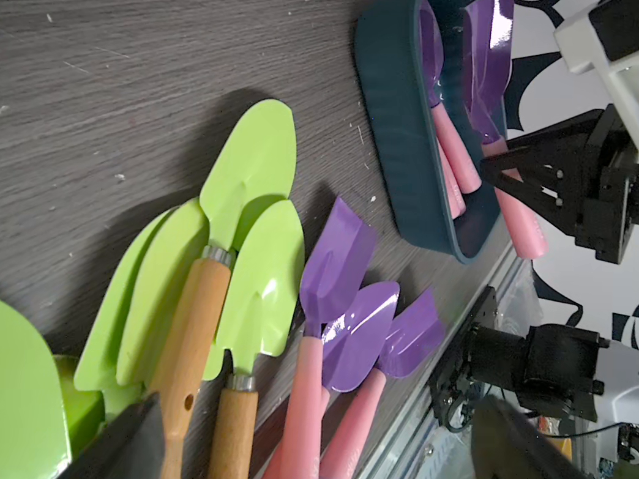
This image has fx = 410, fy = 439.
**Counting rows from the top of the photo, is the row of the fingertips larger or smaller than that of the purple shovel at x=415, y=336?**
larger

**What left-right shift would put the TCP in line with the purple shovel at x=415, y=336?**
right 10.6 centimeters

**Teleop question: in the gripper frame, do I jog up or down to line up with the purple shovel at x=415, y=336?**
down

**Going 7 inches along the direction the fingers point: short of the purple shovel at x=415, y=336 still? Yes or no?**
yes

